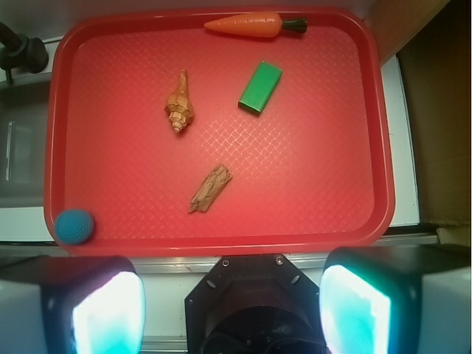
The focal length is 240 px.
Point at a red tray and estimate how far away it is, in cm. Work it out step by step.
Pixel: (372, 110)
Edge pixels: (47, 139), (387, 125)
Size in the image = sqrt((387 - 47)^2 + (139 - 125)^2) = 340 px
Real size ≈ 42.0 cm
Distance = focal length * real size / size in the image = 240 * 42.0 / 340 = 29.6 cm
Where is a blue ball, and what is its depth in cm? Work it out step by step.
Pixel: (74, 226)
Edge pixels: (54, 227), (94, 227)
Size in the image = 94 - 54 = 40 px
Real size ≈ 4.4 cm
Distance = focal length * real size / size in the image = 240 * 4.4 / 40 = 26.4 cm
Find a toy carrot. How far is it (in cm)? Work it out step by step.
Pixel: (249, 26)
Edge pixels: (204, 24), (307, 24)
Size in the image = 307 - 204 = 103 px
Real size ≈ 13.0 cm
Distance = focal length * real size / size in the image = 240 * 13.0 / 103 = 30.3 cm
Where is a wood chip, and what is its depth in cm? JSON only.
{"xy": [209, 189], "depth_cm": 27.9}
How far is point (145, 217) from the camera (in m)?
0.292
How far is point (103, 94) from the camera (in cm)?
30.9
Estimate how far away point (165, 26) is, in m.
0.311
